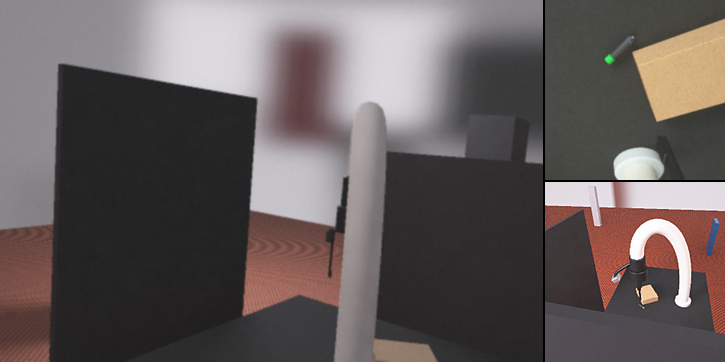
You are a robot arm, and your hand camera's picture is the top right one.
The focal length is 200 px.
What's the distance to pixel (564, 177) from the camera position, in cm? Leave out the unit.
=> 40.5
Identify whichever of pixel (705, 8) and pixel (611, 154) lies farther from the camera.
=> pixel (611, 154)
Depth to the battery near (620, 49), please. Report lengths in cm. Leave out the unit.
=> 24.3
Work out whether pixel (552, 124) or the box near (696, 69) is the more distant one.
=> pixel (552, 124)
